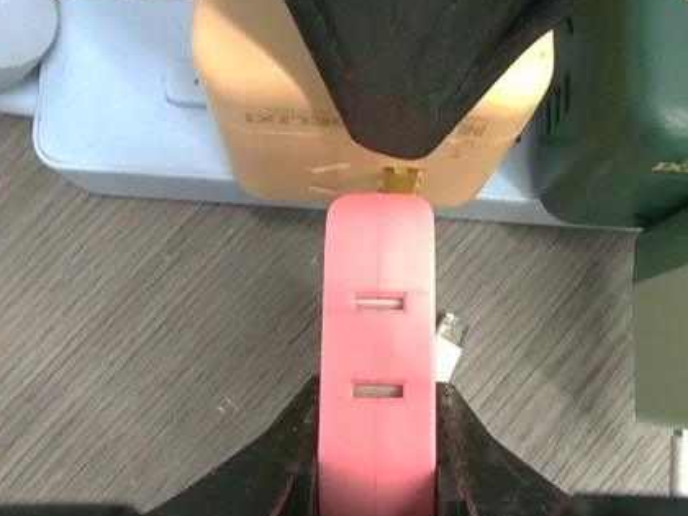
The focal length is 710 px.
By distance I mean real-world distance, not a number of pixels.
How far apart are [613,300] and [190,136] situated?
12.0cm

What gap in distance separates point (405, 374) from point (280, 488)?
0.024m

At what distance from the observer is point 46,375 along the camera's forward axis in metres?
0.186

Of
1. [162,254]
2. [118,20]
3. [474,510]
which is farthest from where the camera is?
[162,254]

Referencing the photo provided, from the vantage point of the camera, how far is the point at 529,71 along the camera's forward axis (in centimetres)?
11.0

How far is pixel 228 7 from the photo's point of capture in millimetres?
110

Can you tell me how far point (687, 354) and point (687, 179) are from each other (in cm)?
3.3

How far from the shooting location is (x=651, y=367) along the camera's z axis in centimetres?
14.5

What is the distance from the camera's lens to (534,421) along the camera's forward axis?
18.7cm

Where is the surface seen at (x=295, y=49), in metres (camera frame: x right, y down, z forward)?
(-0.007, -0.031, 0.108)

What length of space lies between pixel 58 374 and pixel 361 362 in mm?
116

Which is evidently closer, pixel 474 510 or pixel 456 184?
pixel 474 510

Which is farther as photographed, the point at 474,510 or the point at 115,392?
the point at 115,392

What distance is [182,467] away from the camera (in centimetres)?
18.3

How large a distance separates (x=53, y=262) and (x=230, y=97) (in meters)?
0.102

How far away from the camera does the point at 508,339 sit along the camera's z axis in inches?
7.49

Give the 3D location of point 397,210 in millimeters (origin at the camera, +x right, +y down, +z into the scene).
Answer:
(8, -7, 105)

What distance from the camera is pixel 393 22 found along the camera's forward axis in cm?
8.7

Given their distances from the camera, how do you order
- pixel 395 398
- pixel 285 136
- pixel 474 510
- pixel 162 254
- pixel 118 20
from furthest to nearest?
pixel 162 254 > pixel 118 20 > pixel 285 136 > pixel 395 398 > pixel 474 510

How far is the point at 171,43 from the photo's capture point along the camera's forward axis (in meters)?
0.170

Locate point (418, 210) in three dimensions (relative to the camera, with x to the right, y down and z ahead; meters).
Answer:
(0.011, -0.007, 0.105)

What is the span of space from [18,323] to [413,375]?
0.424 feet

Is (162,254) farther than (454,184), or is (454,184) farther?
(162,254)
